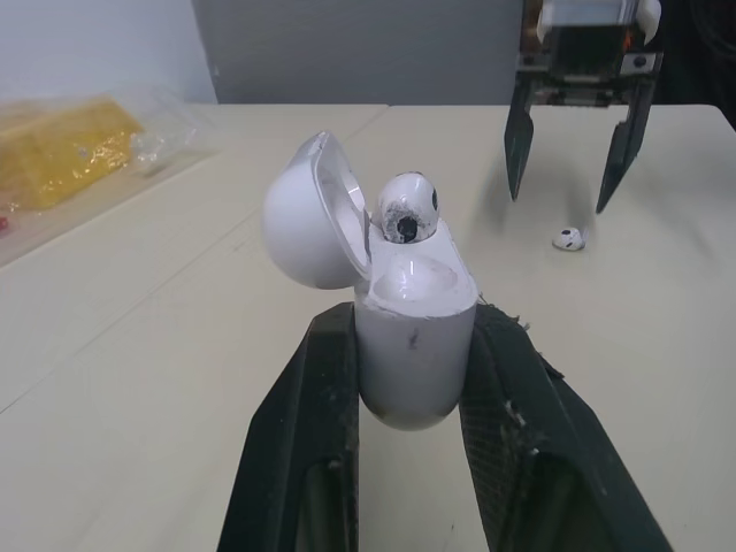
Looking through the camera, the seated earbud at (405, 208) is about 0.08 metres away.
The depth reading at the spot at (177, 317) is 0.28 metres.
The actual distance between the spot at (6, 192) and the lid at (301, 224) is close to 0.50 metres.
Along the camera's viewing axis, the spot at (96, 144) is 0.50 metres out.
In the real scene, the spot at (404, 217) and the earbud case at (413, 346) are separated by 0.02 metres, point to point.
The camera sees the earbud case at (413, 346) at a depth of 0.07 metres.
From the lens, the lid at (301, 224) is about 0.07 metres away.
